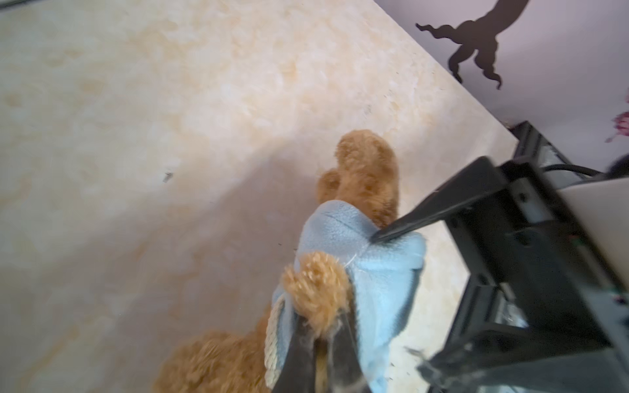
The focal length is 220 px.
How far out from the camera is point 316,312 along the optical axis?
0.244ft

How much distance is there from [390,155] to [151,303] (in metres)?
0.276

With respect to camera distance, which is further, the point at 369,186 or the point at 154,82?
the point at 154,82

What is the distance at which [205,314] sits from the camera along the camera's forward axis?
0.237 m

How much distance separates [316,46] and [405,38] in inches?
9.42

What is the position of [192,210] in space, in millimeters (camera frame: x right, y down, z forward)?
(-152, 26, 266)

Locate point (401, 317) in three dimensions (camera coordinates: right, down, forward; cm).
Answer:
(5.0, 7.3, 13.1)

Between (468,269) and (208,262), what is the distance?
25.7 centimetres

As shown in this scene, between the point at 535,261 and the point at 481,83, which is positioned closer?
the point at 535,261

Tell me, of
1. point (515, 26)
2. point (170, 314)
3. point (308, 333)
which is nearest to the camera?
point (308, 333)

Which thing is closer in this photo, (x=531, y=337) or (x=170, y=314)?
(x=531, y=337)

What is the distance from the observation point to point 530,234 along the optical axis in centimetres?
12.0

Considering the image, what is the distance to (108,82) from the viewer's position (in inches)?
11.25

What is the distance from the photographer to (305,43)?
41.2 centimetres

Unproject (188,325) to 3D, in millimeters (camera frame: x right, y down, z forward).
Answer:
(-136, 135, 230)

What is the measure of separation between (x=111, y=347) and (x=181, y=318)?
2.32 inches

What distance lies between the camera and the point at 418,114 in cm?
43.8

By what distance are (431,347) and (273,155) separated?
331 mm

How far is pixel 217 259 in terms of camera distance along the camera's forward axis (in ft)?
0.841

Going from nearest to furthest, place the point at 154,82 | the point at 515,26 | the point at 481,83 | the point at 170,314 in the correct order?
1. the point at 170,314
2. the point at 154,82
3. the point at 515,26
4. the point at 481,83

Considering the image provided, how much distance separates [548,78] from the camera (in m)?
0.473

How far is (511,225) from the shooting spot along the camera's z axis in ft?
0.469

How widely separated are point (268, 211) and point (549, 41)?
63.0 centimetres
